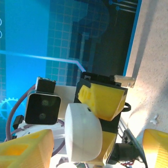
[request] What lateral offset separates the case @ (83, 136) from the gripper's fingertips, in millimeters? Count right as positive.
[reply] -10
